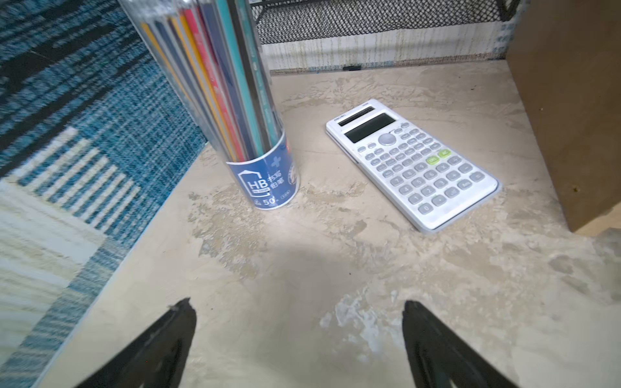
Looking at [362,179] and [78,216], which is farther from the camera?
[78,216]

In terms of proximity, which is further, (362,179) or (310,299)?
(362,179)

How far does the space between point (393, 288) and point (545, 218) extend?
0.434ft

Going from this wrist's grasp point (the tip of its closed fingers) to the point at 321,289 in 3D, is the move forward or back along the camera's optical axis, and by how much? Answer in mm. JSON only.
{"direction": "forward", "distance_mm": 81}

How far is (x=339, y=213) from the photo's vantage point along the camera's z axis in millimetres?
213

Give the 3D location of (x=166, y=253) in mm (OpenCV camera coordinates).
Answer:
(-143, 64, 231)

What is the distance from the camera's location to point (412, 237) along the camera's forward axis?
0.606 ft

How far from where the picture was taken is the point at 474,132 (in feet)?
0.776

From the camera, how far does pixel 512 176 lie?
197 millimetres

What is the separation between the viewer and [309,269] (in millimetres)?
188

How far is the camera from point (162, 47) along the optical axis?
121mm

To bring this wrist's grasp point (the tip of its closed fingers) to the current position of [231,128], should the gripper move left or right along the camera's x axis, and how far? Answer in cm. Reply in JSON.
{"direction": "left", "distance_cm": 5.1}

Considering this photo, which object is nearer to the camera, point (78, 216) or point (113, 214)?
point (78, 216)

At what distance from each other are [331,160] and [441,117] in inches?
5.58

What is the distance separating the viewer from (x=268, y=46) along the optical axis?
0.397 meters

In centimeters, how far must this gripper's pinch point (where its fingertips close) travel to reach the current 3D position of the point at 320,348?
8.2

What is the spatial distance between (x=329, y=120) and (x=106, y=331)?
318 millimetres

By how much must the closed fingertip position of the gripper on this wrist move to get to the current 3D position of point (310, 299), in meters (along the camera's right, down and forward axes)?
(0.007, 0.033, 0.079)

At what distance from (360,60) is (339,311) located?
37.7 cm

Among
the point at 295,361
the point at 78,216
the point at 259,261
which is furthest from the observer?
the point at 78,216

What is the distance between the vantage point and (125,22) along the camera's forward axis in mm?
289

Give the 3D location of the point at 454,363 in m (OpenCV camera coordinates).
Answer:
(0.048, 0.051, 0.068)

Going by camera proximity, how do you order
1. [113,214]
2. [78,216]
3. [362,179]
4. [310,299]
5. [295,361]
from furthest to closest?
[113,214] > [78,216] > [362,179] > [310,299] > [295,361]

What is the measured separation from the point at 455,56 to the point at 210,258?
0.426m

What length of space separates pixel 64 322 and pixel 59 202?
11.9 centimetres

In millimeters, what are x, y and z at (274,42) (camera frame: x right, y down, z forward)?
(-47, -244, 387)

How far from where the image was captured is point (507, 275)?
155mm
